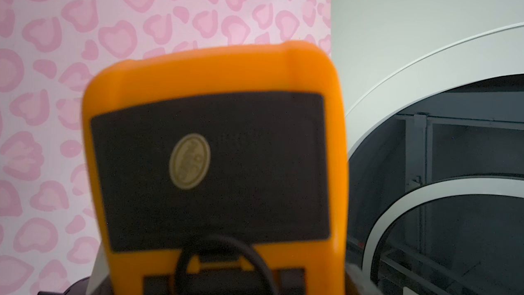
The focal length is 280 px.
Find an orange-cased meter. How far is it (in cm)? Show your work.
Location: (213, 130)
Endpoints: (99, 222), (347, 201)
Apparent span = sqrt((347 - 99)^2 + (222 - 201)^2) = 249 px
Actual span: about 5.8 cm
Distance = focal length * actual span / apparent span = 280 * 5.8 / 249 = 6.5 cm
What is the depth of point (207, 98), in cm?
6.2
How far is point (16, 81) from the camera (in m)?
0.494
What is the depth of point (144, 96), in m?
0.063
